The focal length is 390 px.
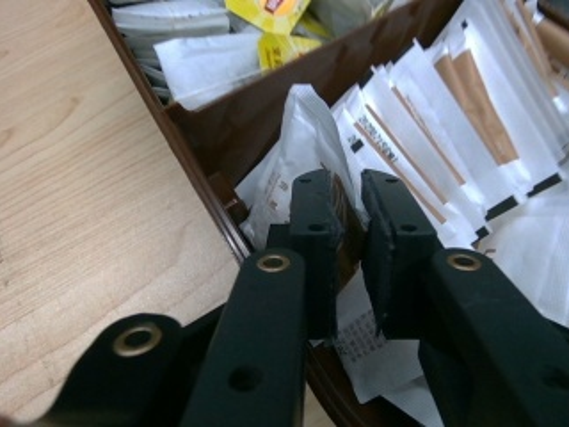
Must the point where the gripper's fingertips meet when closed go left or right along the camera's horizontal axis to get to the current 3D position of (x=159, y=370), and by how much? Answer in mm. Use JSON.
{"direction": "left", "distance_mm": 32}

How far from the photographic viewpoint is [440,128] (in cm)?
11.7

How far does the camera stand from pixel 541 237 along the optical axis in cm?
9.5

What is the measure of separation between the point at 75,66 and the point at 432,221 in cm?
20.1

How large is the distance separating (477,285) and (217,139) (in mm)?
95

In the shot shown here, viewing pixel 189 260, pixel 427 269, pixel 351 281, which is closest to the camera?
pixel 427 269

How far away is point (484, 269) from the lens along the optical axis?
68mm

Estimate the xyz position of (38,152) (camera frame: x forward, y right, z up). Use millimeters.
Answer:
(190, -114, 29)

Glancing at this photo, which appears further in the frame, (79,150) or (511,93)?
(79,150)

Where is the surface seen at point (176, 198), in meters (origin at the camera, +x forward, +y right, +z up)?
(0.168, -0.045, 0.006)

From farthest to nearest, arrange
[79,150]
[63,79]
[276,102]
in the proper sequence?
[63,79], [79,150], [276,102]

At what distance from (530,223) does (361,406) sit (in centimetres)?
7.0

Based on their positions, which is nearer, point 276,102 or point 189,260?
point 276,102

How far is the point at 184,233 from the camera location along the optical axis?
160mm

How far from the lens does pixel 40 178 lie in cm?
18.3

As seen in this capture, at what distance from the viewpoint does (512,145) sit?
0.11m

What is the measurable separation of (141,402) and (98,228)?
0.429 feet

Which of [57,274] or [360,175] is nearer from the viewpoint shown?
[360,175]

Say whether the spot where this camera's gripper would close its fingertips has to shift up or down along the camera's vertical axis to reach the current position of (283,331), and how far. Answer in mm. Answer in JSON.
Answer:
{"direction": "down", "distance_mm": 22}

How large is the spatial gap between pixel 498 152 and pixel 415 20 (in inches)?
2.31

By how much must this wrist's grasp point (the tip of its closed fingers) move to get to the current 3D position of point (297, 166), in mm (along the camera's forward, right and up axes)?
(-1, -10, 8)

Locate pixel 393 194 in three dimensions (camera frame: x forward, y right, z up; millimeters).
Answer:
(92, 27, 5)

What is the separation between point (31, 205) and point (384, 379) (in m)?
0.16

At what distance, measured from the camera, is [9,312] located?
156mm

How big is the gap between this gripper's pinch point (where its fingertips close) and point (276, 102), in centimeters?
4.6

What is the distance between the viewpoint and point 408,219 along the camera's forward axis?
0.08 m

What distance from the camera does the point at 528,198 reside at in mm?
101
